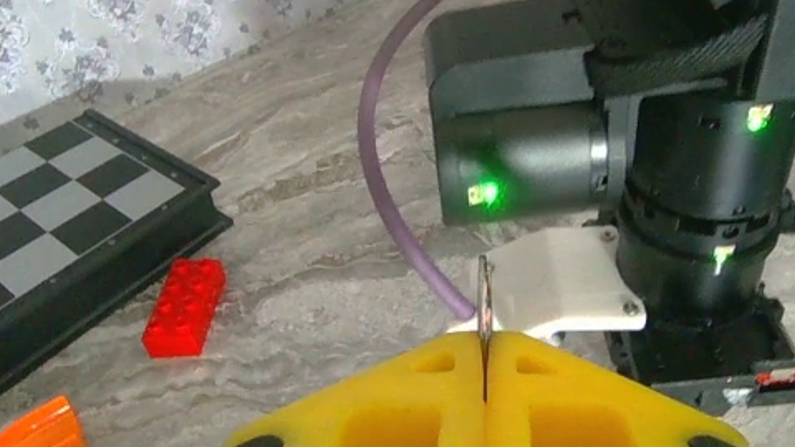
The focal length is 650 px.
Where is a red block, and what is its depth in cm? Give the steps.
Pixel: (179, 322)
Edge pixels: (167, 357), (201, 258)
Size in pixels = sqrt((201 - 167)**2 + (357 - 258)**2) = 105 px
Actual size ~ 6.5 cm
Distance = focal length * actual size / size in pixels = 650 * 6.5 / 105 = 40.2 cm
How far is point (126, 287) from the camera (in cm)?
43.7
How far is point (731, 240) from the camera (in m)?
0.225
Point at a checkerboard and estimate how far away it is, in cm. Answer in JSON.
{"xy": [85, 211], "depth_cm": 45.2}
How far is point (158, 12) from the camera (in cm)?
64.9
